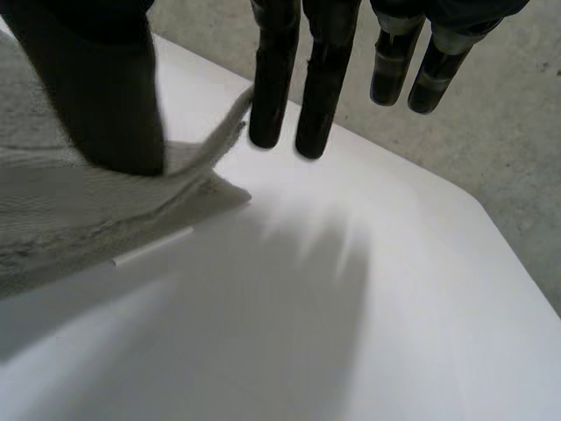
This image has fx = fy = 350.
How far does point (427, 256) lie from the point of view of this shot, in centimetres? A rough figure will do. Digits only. 31
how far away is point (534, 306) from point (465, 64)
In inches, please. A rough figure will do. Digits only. 15
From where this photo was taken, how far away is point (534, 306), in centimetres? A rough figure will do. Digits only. 32
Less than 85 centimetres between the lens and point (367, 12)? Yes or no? Yes
